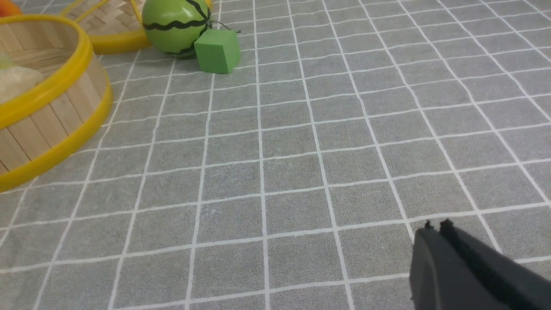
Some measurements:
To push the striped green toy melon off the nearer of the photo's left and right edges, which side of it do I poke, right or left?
right
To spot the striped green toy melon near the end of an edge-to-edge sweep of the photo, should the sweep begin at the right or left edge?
right
